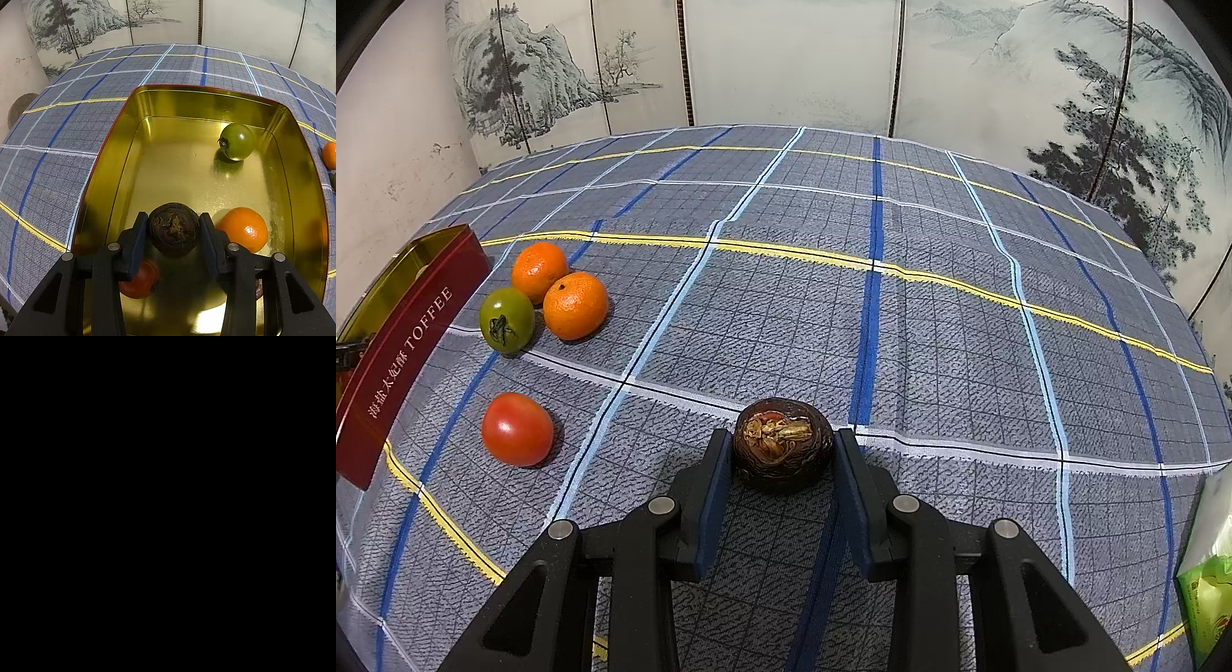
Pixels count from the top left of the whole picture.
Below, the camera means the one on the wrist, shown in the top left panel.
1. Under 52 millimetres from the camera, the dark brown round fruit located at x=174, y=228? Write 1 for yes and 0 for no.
0
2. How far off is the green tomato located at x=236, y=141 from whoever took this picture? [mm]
133 millimetres.
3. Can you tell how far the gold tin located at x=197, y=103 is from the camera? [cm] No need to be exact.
Somewhere near 17 centimetres.
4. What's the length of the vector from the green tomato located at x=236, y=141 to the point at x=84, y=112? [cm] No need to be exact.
I get 23 centimetres.
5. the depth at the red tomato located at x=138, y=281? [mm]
Roughly 82 millimetres from the viewpoint.
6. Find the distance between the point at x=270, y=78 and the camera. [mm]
I'd say 267 millimetres.
